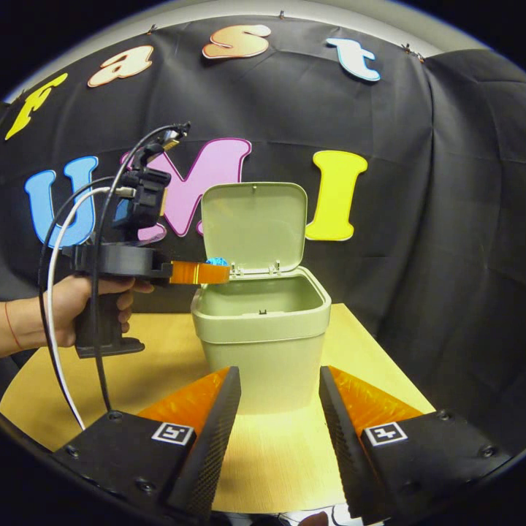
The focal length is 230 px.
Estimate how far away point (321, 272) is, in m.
0.739
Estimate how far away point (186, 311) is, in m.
0.776
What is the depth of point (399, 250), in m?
0.746
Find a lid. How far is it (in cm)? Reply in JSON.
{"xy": [252, 210], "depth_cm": 41.1}
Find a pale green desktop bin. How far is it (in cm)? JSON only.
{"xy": [242, 318], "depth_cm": 27.8}
